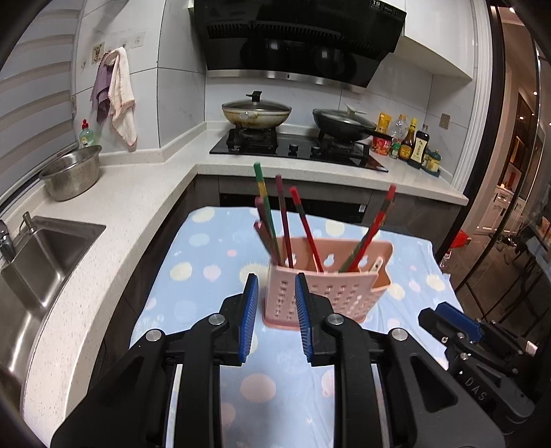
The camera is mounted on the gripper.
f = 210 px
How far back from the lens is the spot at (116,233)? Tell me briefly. It's roughly 0.358 m from the lens.
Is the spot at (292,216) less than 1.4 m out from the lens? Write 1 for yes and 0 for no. 1
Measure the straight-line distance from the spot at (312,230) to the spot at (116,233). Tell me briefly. Somewhere around 0.459 m.
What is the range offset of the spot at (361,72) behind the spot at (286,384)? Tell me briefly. 0.615 m behind.
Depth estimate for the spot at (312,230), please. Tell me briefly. Approximately 0.523 m.
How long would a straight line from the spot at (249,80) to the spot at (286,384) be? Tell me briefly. Close to 1.302 m.
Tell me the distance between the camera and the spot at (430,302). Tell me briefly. I'd estimate 0.364 m.
